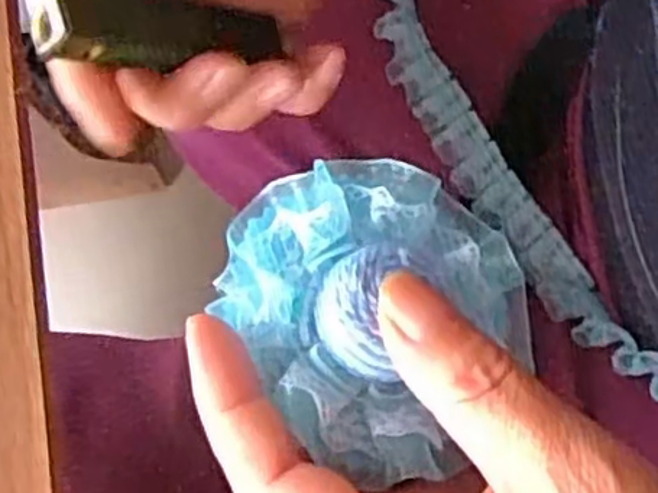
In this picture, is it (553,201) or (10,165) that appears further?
(553,201)

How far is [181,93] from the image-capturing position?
25.1 centimetres

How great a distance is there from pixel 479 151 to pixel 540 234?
2.06 inches

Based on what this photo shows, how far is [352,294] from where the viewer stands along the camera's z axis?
0.696 feet

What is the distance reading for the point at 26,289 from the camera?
25.3cm

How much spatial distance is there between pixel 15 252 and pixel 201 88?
0.227ft

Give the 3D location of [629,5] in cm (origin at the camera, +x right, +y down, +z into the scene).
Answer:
(11.3, -9.1, 34.9)

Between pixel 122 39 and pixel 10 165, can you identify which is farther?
pixel 10 165

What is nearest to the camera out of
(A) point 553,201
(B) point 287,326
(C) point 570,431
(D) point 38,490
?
(C) point 570,431

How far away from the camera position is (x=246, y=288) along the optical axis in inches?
8.71

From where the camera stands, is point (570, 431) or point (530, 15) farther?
point (530, 15)

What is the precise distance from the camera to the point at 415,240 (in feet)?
0.777

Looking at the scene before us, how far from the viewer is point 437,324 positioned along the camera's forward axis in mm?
202

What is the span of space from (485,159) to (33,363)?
10.75 inches

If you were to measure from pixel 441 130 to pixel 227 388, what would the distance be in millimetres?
285

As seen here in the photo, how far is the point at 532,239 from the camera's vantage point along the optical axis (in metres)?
0.444

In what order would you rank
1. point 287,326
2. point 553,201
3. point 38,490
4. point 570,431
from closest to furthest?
point 570,431 < point 287,326 < point 38,490 < point 553,201

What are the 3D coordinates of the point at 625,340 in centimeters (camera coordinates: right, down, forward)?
(12.8, 4.1, 40.2)

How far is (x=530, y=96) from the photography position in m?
0.453

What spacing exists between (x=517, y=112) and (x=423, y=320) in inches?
10.80

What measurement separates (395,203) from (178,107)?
0.223 feet

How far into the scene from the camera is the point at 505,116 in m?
0.455

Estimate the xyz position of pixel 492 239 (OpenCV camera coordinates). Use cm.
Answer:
(4.2, -0.2, 23.9)
